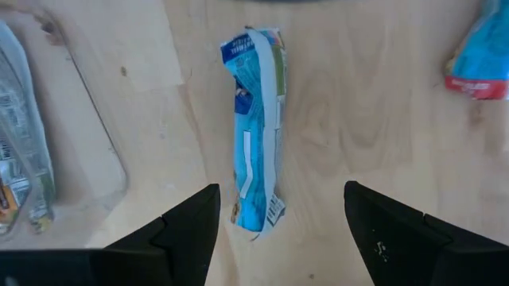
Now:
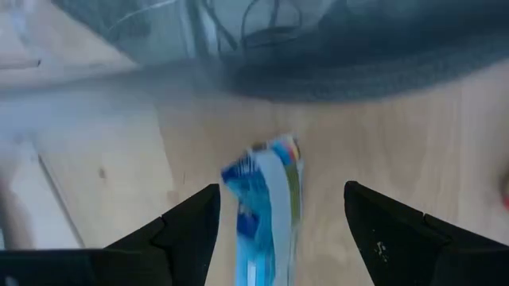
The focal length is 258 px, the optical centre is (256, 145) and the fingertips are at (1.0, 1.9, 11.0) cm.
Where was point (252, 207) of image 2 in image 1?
[246, 81]
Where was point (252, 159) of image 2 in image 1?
[245, 35]
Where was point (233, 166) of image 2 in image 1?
[230, 42]
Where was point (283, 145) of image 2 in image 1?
[269, 33]
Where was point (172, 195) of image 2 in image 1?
[182, 88]
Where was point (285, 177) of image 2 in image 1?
[272, 54]
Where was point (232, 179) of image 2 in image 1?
[230, 59]
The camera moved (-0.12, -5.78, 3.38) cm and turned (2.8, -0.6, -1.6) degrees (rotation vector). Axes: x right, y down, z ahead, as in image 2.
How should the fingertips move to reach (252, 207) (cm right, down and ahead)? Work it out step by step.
Same point in image 1: (246, 81)
Lens distortion: small
With the camera's turn undone = (246, 81) rotated by (-2.8, 0.6, 1.6) degrees = (250, 94)
Disparity in y = 94 - 207 = -113 px
Pixels from centre = 94 - 145 = -51 px
Depth = (focal length × move down - pixels from centre × move ahead) / disparity = (258 × (-5.78) - (-51) × 3.38) / (-113) = (-1491.24 - (-172.38)) / (-113) = -1318.86 / (-113) = 11.7 cm
Right of the camera = (x - centre x) × depth / focal length = (252 - 256) × 11.7 / 258 = -0.2 cm
Down from the camera = (y - centre y) × depth / focal length = (207 - 145) × 11.7 / 258 = 2.8 cm
Offset = (right, down, depth) - fingertips = (-0.2, 2.8, 11.7) - (1.0, 1.9, 11.0) = (-1.2, 0.9, 0.7) cm
Between the fingers? maybe
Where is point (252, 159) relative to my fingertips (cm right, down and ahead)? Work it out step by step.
Same point in image 1: (245, 35)
Lens distortion: small
With the camera's turn undone = (245, 35) rotated by (-2.8, 0.6, 1.6) degrees = (251, 49)
Disparity in y = 49 - 159 = -110 px
Pixels from centre = 49 - 145 = -96 px
Depth = (focal length × move down - pixels from centre × move ahead) / disparity = (258 × (-5.78) - (-96) × 3.38) / (-110) = (-1491.24 - (-324.48)) / (-110) = -1166.76 / (-110) = 10.6 cm
Right of the camera = (x - centre x) × depth / focal length = (252 - 256) × 10.6 / 258 = -0.2 cm
Down from the camera = (y - centre y) × depth / focal length = (159 - 145) × 10.6 / 258 = 0.6 cm
Offset = (right, down, depth) - fingertips = (-0.2, 0.6, 10.6) - (1.0, 1.9, 11.0) = (-1.2, -1.3, -0.4) cm
Between the fingers? maybe
